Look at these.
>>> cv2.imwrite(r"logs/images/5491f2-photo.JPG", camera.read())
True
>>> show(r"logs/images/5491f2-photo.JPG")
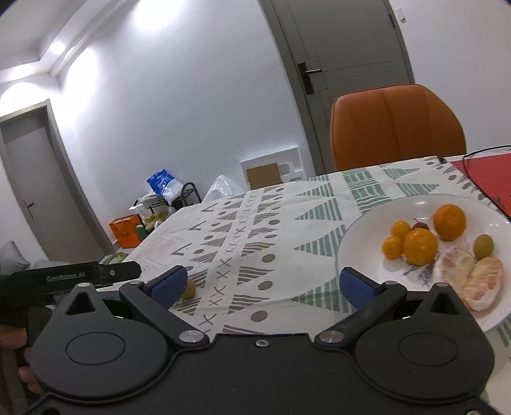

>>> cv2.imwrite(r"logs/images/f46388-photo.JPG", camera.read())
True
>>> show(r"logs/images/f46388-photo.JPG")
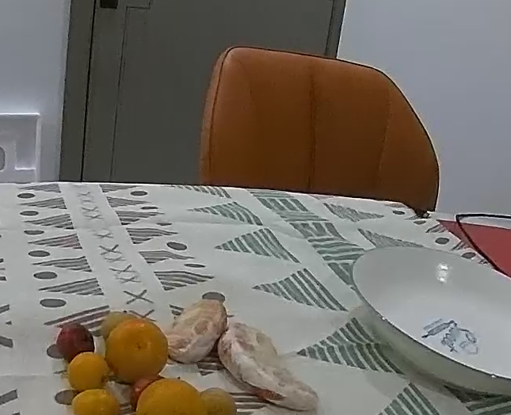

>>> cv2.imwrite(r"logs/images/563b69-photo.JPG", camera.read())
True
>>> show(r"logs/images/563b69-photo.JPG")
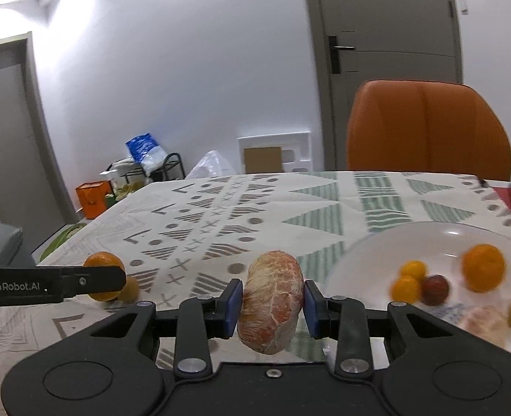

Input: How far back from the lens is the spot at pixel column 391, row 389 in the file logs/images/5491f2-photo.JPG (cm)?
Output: 3.4
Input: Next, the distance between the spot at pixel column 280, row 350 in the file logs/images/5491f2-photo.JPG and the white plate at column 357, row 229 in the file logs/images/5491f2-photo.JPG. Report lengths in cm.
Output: 22.5
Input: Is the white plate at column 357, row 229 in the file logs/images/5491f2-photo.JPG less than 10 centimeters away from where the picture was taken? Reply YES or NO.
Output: NO.
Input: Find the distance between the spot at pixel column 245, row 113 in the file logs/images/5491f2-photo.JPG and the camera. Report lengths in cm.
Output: 162.6
